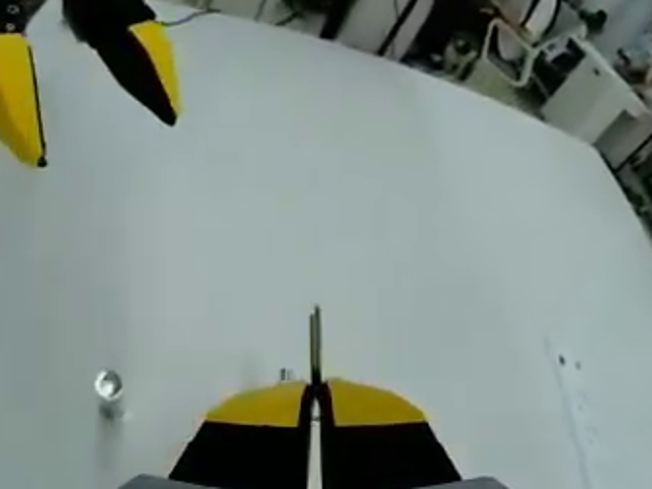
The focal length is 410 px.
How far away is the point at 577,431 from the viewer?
33.6 cm

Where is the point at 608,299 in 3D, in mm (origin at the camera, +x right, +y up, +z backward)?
(415, -92, -499)

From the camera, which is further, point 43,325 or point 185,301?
point 185,301

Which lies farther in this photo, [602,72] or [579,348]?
[602,72]

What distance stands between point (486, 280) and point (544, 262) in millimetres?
131

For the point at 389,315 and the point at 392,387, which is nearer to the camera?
the point at 392,387

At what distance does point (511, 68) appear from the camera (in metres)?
1.912

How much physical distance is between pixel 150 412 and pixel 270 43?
0.441 metres

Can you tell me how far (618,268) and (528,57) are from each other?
5.651 ft

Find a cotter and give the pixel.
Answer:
[317,348]

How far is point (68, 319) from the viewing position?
212 mm

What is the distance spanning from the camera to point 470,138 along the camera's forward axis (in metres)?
0.552

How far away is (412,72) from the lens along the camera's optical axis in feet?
1.957

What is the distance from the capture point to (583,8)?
406.4cm

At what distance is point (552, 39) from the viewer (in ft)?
5.977

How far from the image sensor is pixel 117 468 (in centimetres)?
18.1

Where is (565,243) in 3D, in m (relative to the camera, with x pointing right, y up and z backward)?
(0.343, -0.007, -0.519)

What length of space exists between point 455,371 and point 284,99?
12.40 inches
